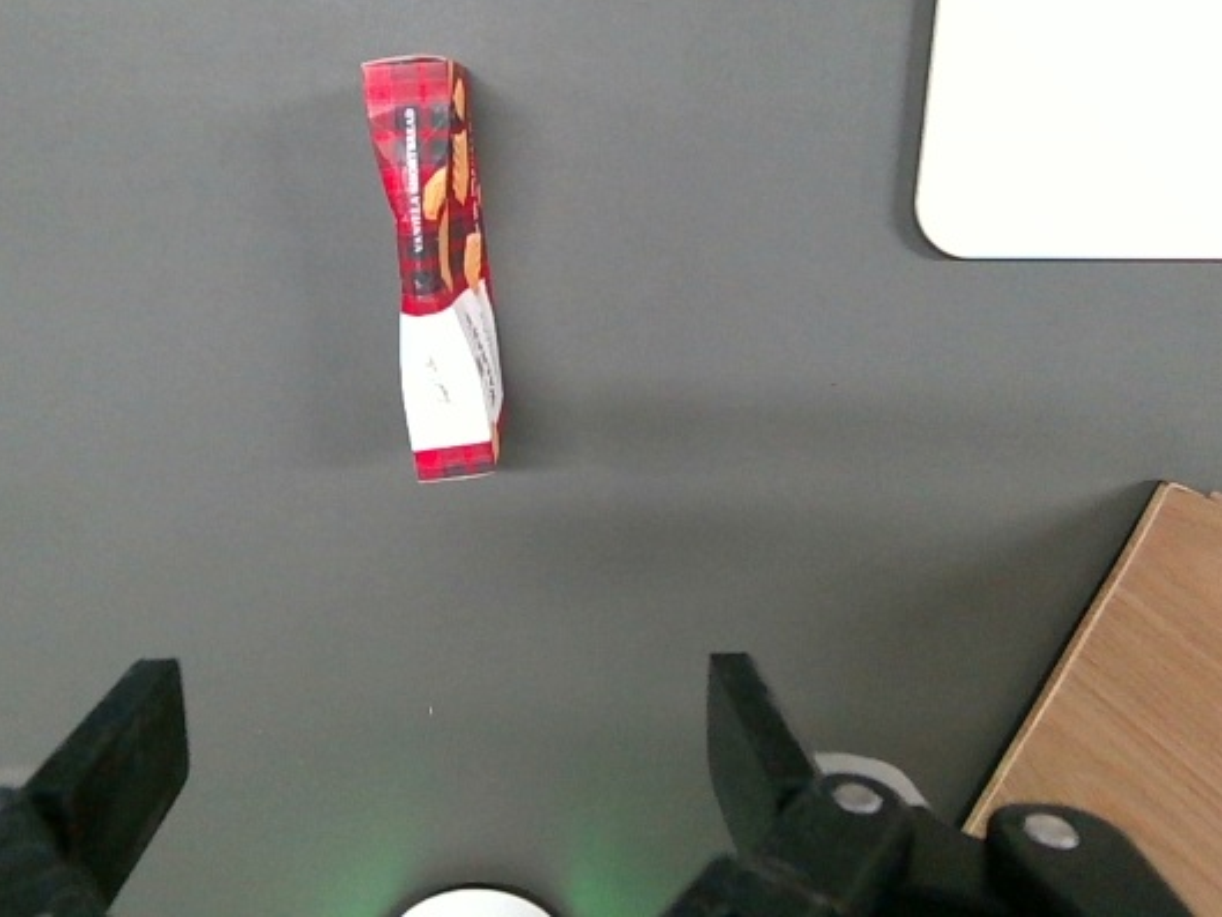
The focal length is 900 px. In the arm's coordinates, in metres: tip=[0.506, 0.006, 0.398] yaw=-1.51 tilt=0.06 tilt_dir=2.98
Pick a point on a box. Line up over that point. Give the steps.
Box: pixel (449, 306)
Spot straight below the gripper: (488, 328)
Offset right in the picture ~ -0.018 m
Offset up in the picture ~ 0.021 m
Picture right, in the arm's axes = (cos(yaw), sin(yaw)) = (cos(-1.51), sin(-1.51)) = (0.061, -0.998)
Picture up, in the arm's axes = (-sin(yaw), cos(yaw)) = (0.998, 0.061)
Move = offset right * picture right + offset up * picture up = -0.018 * (0.061, -0.998) + 0.021 * (0.998, 0.061) = (0.020, 0.019) m
Target = tip + move = (0.506, 0.006) + (0.020, 0.019) = (0.526, 0.025) m
Distance to move = sqrt(0.020**2 + 0.019**2) = 0.028 m
Already lined up (within 0.02 m)? 0.028 >= 0.02, so no
